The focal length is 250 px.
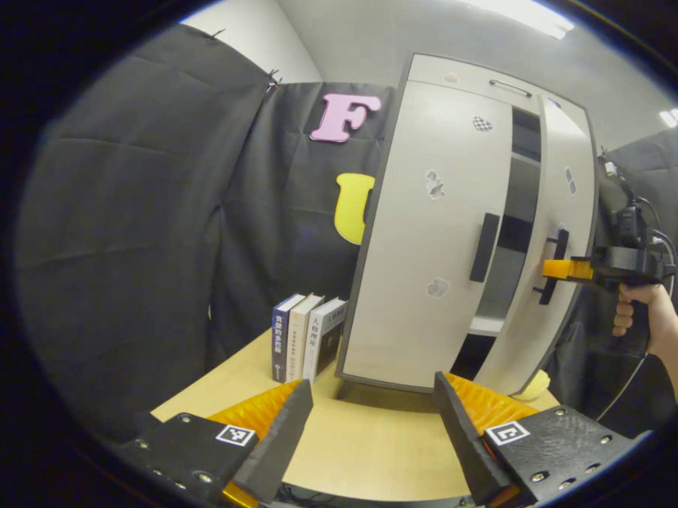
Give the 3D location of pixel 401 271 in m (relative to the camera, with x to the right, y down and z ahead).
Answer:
(0.132, 0.043, 0.497)

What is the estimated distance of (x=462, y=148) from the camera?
42.3 centimetres

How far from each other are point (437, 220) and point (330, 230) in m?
0.617

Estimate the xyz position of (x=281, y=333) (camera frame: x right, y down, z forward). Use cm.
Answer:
(-16.5, 24.7, 62.4)

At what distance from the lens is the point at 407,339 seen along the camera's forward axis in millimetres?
518

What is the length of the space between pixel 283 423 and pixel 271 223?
104.5 centimetres

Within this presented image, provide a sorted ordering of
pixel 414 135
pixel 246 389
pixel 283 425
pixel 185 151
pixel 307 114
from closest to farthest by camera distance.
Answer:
1. pixel 283 425
2. pixel 414 135
3. pixel 246 389
4. pixel 185 151
5. pixel 307 114

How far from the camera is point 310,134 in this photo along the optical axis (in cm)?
102.5

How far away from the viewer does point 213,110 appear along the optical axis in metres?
0.798

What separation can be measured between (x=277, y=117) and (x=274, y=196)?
49.8cm

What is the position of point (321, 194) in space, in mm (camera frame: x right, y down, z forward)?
(-81, -298, 1029)

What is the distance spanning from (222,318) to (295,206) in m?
0.753

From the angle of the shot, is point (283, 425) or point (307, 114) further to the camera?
point (307, 114)

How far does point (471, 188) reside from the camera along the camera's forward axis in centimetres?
43.4

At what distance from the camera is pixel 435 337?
50.2cm

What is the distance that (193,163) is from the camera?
2.688 feet

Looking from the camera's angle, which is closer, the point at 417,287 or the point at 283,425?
the point at 283,425

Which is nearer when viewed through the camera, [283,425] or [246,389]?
[283,425]

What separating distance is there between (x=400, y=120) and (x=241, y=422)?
0.588 m

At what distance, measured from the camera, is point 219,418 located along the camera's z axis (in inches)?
3.29

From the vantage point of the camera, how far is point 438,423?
1.588 feet

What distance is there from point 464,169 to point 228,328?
1290 millimetres

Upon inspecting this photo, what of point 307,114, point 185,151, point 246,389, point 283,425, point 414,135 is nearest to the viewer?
point 283,425
